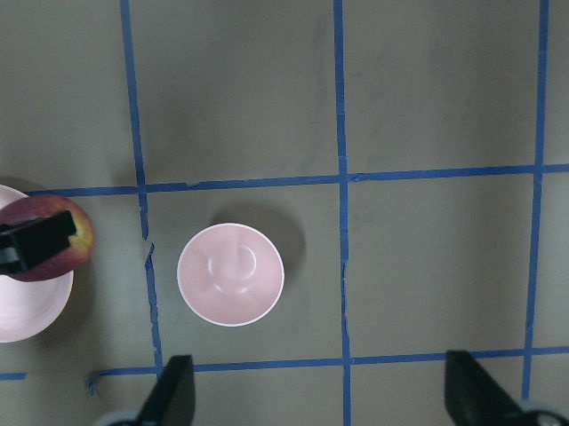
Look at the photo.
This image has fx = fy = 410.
width (the bowl): 12.3 cm
the apple camera distance: 43.3 cm
